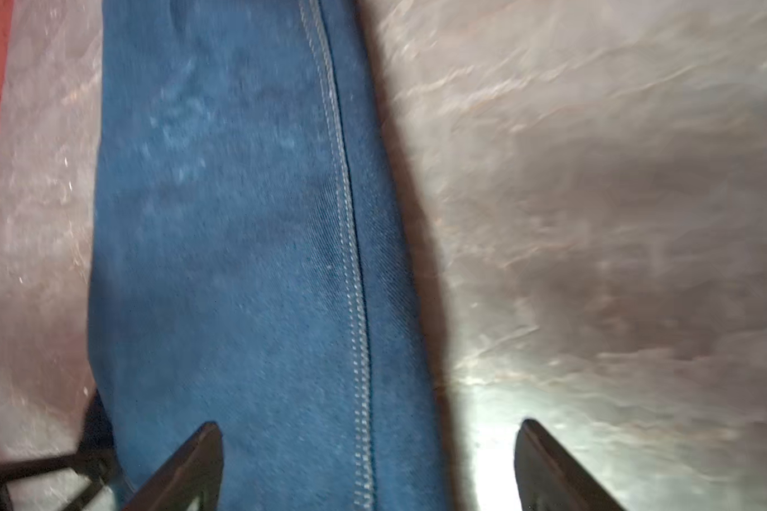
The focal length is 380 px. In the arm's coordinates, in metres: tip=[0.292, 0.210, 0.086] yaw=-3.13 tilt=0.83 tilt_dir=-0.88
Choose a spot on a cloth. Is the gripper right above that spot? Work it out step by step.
Cloth: at (253, 310)
Spot straight below the gripper: (457, 385)
Offset right in the image: about -0.093 m
Offset up in the image: about 0.027 m
Image right, in the arm's axes = (cos(yaw), sin(yaw)) = (cos(-3.13), sin(-3.13)) = (-1.000, -0.012)
Image up, in the arm's axes = (-sin(yaw), cos(yaw)) = (0.012, -1.000)
Move = offset right * image right + offset up * image up = -0.093 * (-1.000, -0.012) + 0.027 * (0.012, -1.000) = (0.093, -0.026) m
Target = tip + move = (0.292, 0.210) + (0.093, -0.026) = (0.385, 0.184) m
Distance to move = sqrt(0.093^2 + (-0.026)^2) = 0.097 m
Lined up (within 0.02 m)? 0.097 >= 0.02, so no
